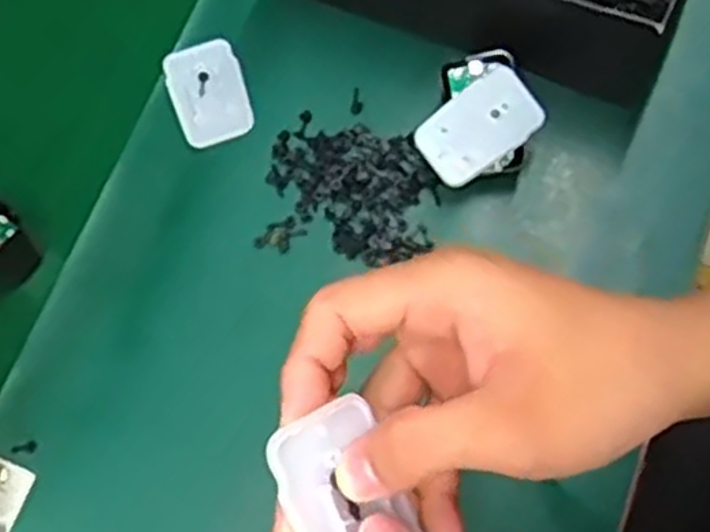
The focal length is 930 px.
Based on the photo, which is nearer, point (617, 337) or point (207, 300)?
point (617, 337)

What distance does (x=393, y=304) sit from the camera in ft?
0.96

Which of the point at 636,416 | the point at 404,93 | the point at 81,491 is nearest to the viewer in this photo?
the point at 636,416

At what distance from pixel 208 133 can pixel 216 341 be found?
0.417ft

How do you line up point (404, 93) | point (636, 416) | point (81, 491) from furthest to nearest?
point (404, 93) → point (81, 491) → point (636, 416)

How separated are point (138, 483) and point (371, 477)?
267 millimetres

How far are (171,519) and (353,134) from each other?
242 mm

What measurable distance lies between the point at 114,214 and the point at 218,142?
0.244ft

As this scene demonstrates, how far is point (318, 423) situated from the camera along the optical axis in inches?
11.69

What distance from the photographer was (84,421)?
528 mm

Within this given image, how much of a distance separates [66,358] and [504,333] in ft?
1.09

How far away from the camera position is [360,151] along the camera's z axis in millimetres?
558

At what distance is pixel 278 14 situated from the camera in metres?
0.59

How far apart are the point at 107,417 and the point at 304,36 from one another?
25.9 cm

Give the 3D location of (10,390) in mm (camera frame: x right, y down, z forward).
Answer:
(-194, 70, 536)

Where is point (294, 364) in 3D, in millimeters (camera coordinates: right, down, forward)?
(-19, 31, 297)

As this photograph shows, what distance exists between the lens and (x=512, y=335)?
28.4 centimetres

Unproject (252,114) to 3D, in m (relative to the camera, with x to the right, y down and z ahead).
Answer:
(-0.062, -0.093, 0.573)

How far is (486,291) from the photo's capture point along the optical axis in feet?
0.95

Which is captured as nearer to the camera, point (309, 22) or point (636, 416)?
point (636, 416)

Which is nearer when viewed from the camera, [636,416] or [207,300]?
[636,416]

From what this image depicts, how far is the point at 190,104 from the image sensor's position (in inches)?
22.67

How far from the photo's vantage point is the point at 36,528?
1.670 ft
